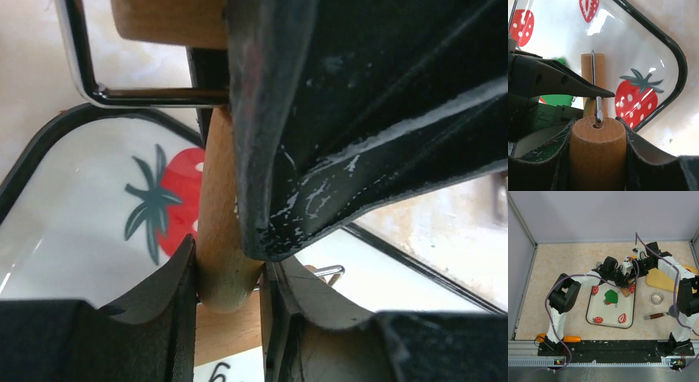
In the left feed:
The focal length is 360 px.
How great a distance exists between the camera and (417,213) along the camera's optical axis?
0.235 m

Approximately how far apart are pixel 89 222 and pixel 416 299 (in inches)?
7.63

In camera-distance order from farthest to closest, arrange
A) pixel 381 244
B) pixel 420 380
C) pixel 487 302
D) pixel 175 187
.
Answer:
pixel 487 302 > pixel 381 244 > pixel 175 187 > pixel 420 380

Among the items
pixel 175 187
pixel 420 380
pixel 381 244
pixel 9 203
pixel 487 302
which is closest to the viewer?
pixel 420 380

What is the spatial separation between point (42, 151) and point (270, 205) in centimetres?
13.3

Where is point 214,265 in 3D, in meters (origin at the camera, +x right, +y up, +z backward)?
(-0.013, -0.024, -0.113)

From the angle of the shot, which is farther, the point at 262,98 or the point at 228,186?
the point at 228,186

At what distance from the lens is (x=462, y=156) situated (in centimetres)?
6.4

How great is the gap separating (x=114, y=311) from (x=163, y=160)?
4.92 inches

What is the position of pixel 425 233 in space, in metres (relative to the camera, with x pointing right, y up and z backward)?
(0.109, -0.027, -0.235)

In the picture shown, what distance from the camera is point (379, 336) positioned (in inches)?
1.60

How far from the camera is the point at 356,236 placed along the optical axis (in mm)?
217

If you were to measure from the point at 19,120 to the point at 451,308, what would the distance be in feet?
0.884

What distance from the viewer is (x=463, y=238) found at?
0.807 feet

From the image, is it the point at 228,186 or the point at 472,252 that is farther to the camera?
the point at 472,252

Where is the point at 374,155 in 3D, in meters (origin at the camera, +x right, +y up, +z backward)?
(0.021, 0.006, -0.065)

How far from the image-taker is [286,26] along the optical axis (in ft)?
0.143

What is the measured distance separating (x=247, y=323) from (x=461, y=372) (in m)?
0.129

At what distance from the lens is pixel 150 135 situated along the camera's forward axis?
185 mm

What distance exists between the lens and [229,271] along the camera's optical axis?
0.114 meters

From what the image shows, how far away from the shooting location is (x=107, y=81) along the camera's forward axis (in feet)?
0.601

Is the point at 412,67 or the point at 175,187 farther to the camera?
the point at 175,187

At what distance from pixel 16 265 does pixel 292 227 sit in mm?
143
